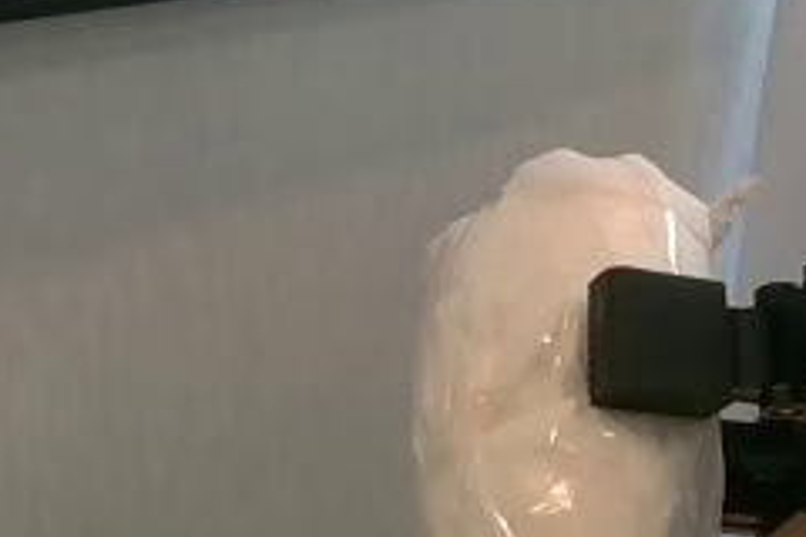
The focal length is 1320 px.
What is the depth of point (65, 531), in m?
0.679
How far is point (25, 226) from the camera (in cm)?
61.7
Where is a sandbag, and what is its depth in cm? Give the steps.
Location: (555, 474)
Opposite edges: (424, 523), (713, 523)
Apparent span = 713 - 424 = 289 px
Actual span ~ 3.9 cm
Depth = focal length * actual span / apparent span = 1320 * 3.9 / 289 = 17.8 cm
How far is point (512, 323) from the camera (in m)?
0.183
